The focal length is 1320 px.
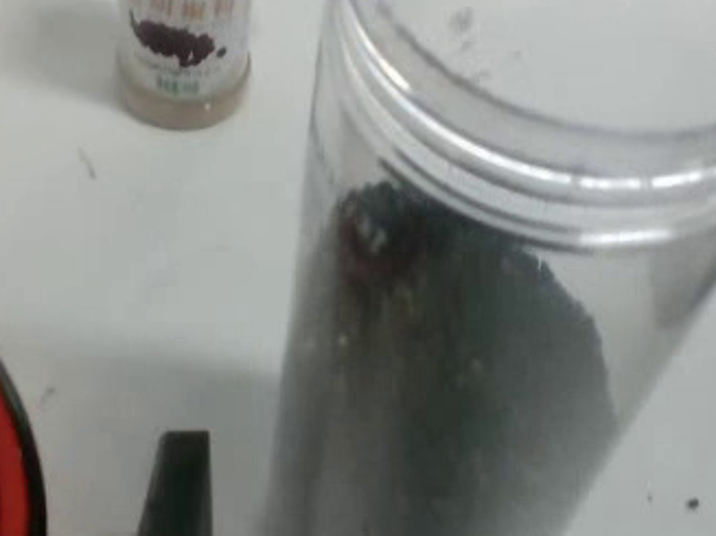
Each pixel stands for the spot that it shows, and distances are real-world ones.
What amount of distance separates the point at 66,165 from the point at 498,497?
18.3 centimetres

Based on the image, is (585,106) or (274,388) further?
(274,388)

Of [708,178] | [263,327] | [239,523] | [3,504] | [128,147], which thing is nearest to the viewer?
[708,178]

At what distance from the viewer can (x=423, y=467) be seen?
0.22 m

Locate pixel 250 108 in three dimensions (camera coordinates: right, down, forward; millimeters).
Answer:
(-30, -45, 377)

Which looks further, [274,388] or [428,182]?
[274,388]

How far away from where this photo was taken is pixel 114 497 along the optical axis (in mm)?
305

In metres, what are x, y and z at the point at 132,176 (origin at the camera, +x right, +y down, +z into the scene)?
(-0.061, -0.025, 0.359)

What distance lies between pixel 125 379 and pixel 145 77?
0.282ft

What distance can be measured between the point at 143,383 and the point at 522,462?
0.14 metres

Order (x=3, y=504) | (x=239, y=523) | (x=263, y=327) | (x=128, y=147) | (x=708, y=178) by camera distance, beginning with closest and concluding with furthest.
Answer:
(x=708, y=178)
(x=3, y=504)
(x=239, y=523)
(x=263, y=327)
(x=128, y=147)

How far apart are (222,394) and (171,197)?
0.204 ft

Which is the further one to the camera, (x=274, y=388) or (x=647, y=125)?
(x=274, y=388)

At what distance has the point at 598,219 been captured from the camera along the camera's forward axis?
0.516 feet

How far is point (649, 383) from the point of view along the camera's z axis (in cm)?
21.2

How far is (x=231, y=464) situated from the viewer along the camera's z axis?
31.3cm

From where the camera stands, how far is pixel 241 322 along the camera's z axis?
336 mm

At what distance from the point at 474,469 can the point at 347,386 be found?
0.03m

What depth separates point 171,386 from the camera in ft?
1.06

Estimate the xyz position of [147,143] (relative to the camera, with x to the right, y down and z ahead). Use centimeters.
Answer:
(-5.8, -3.5, 36.6)

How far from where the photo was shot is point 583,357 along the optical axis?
0.19 meters

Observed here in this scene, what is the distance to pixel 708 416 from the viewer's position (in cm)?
33.5

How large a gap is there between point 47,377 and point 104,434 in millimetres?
21
